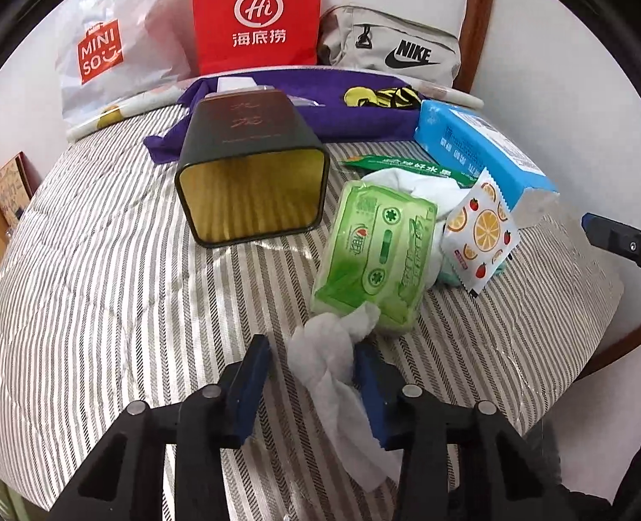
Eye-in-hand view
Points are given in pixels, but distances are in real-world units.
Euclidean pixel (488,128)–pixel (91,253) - 39.3 cm
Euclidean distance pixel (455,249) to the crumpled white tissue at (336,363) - 9.8 cm
